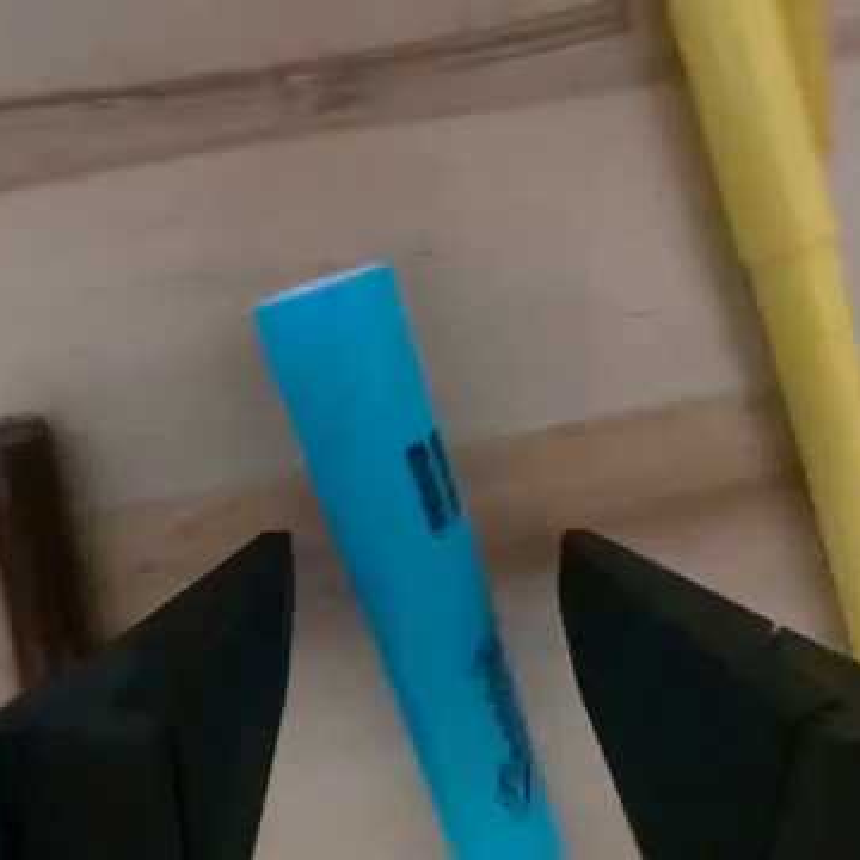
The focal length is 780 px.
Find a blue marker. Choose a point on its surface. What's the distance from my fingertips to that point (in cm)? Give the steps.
Where the fingertips would meet: pixel (434, 572), depth ~ 11.0 cm
Blue marker: pixel (414, 596), depth ~ 9.4 cm
Ahead = object depth - fingertip depth = 9.4 - 11.0 = -1.6 cm
Right of the fingertips ~ -0.4 cm
Down from the fingertips ~ 0.0 cm
Straight-line distance = sqrt(ahead**2 + right**2 + down**2) = sqrt((-1.6)**2 + (-0.4)**2 + 0.0**2) = 1.6 cm
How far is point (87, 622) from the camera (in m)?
0.110
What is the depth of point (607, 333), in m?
0.107
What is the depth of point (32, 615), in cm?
10.4
